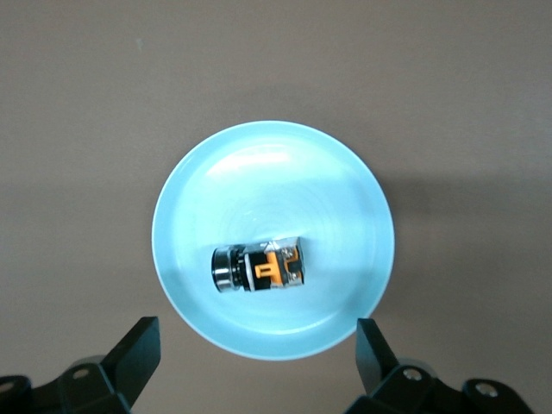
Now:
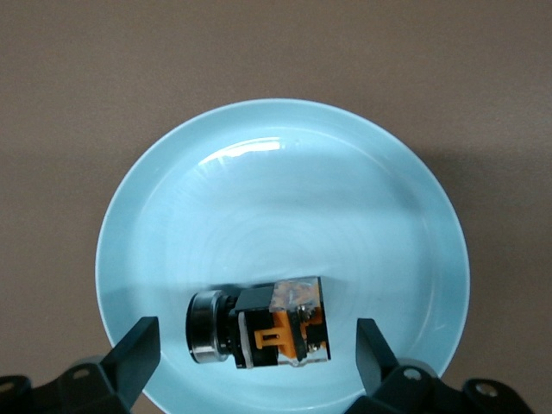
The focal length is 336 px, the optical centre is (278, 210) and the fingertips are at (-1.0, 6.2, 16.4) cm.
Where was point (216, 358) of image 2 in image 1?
[232, 288]
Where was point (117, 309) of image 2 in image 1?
[166, 263]
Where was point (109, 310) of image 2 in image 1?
[160, 264]
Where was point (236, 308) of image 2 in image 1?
[243, 252]
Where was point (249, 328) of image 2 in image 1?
[251, 264]
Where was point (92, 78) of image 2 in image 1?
[148, 110]
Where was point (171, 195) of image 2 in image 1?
[199, 185]
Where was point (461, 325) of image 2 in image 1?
[386, 277]
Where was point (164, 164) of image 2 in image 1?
[195, 165]
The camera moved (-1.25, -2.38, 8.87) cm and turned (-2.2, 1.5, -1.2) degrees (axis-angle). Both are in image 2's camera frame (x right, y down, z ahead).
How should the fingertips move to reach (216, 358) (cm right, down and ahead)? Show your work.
Match in image 1: (232, 288)
Lens distortion: small
Corrected for the turn = (232, 288) rotated by (2.2, -1.5, 1.2) degrees = (222, 274)
Disparity in y = 274 - 358 = -84 px
Pixels from centre = 274 - 210 = 64 px
Depth = (focal length × move down - pixels from centre × move ahead) / disparity = (336 × (-2.38) - 64 × 8.87) / (-84) = (-799.68 - 567.68) / (-84) = -1367.36 / (-84) = 16.3 cm
Right of the camera = (x - centre x) × depth / focal length = (216 - 278) × 16.3 / 336 = -3.0 cm
Down from the camera = (y - centre y) × depth / focal length = (358 - 210) × 16.3 / 336 = 7.2 cm
Offset = (right, down, depth) - fingertips = (-3.0, 7.2, 16.3) - (-1.0, 6.2, 16.4) = (-2.0, 1.0, -0.1) cm
Between the fingers? maybe
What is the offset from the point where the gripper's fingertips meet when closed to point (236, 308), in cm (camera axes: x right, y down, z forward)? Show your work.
Match in image 1: (243, 252)
Lens distortion: small
Corrected for the turn = (243, 252) rotated by (2.2, -1.5, 1.2) degrees = (234, 238)
Disparity in y = 238 - 308 = -70 px
Pixels from centre = 238 - 210 = 28 px
Depth = (focal length × move down - pixels from centre × move ahead) / disparity = (336 × (-2.38) - 28 × 8.87) / (-70) = (-799.68 - 248.36) / (-70) = -1048.04 / (-70) = 15.0 cm
Right of the camera = (x - centre x) × depth / focal length = (236 - 278) × 15.0 / 336 = -1.9 cm
Down from the camera = (y - centre y) × depth / focal length = (308 - 210) × 15.0 / 336 = 4.4 cm
Offset = (right, down, depth) - fingertips = (-1.9, 4.4, 15.0) - (-1.0, 6.2, 16.4) = (-0.9, -1.8, -1.4) cm
Between the fingers? no
